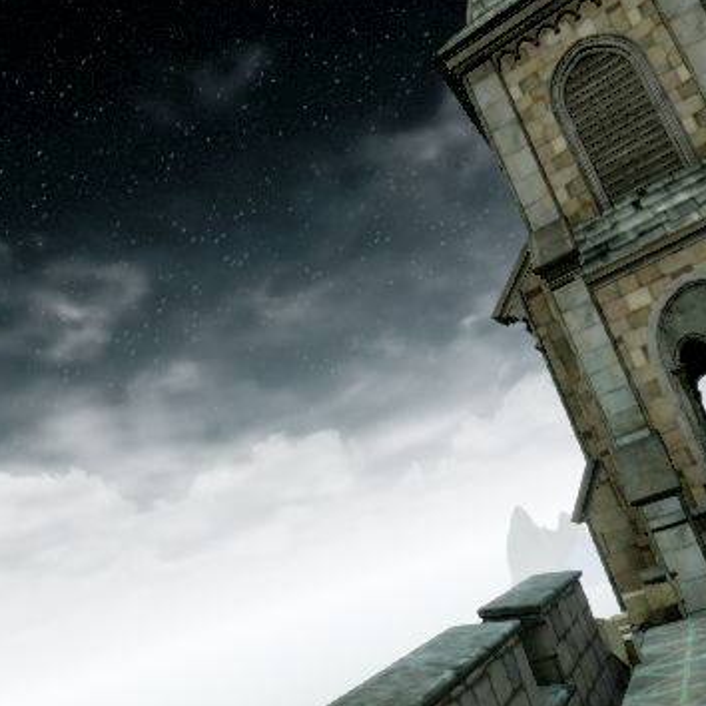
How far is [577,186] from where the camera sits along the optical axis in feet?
45.9

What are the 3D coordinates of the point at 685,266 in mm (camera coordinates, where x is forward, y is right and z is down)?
(11897, 6288, -1575)

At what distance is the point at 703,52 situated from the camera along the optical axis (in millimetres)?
13121

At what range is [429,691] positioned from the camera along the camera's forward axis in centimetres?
370

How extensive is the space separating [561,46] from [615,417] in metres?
8.43

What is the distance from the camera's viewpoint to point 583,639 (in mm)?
6983

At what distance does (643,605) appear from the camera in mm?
10897

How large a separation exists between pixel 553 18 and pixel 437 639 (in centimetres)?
1423

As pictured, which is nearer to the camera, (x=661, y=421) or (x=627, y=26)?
(x=661, y=421)

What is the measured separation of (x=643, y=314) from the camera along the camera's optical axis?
12.1 metres

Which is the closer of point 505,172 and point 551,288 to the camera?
point 551,288

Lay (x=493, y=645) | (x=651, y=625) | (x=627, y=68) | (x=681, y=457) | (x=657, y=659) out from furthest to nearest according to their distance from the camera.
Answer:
(x=627, y=68) > (x=681, y=457) > (x=651, y=625) > (x=657, y=659) > (x=493, y=645)

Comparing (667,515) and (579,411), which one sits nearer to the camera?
(667,515)

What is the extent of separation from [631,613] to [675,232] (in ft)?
23.4

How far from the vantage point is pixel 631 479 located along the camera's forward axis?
1118cm

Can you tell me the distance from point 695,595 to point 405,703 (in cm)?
913

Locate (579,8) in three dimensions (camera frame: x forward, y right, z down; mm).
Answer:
(14626, 5020, -7419)

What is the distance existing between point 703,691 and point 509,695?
3645 millimetres

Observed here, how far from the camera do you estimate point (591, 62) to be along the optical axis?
1435cm

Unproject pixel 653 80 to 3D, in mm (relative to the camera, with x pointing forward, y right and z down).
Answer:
(13515, 6245, -5526)

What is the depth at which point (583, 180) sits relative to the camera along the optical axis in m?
13.8

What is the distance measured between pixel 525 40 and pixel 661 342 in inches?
306

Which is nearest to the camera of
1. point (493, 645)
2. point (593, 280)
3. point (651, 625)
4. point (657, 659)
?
point (493, 645)
